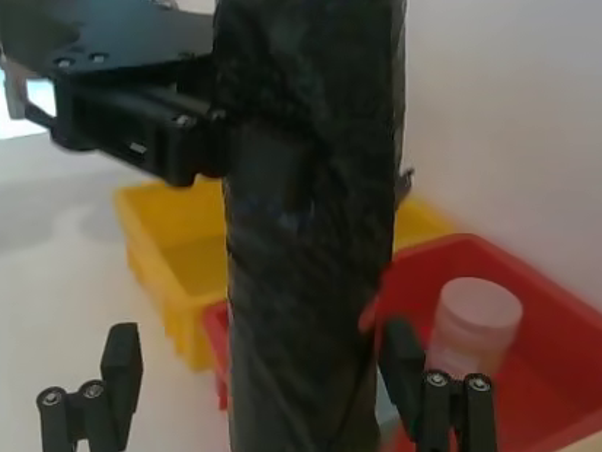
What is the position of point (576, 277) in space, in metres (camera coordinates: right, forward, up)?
(0.193, 0.427, -0.036)

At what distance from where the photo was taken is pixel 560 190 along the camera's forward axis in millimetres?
422

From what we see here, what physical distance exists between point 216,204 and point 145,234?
0.394 feet

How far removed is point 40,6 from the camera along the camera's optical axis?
7.30 inches

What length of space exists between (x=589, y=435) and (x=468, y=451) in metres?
0.203

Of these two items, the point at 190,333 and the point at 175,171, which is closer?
the point at 175,171

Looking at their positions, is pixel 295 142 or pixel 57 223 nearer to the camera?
pixel 295 142

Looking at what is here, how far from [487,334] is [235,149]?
268 millimetres

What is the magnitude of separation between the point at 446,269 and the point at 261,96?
1.195 feet

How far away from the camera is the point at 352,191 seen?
13.8 centimetres

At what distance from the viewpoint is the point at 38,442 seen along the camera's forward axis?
35.2cm

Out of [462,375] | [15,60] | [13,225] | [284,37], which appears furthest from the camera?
[13,225]

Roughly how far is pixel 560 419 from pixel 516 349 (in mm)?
58

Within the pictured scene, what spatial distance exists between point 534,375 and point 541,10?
255 mm

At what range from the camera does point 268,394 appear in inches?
6.61

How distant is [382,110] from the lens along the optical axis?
13.1 centimetres

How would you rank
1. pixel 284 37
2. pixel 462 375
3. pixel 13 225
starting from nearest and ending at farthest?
pixel 284 37, pixel 462 375, pixel 13 225

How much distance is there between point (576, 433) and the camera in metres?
0.308

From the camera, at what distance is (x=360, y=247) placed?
0.145m

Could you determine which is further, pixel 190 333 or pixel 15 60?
pixel 190 333

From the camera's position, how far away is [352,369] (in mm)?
167

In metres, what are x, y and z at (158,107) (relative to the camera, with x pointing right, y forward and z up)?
(-0.036, 0.139, 0.030)

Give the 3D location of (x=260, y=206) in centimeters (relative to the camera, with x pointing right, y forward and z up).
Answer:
(-1.0, 14.2, 0.5)
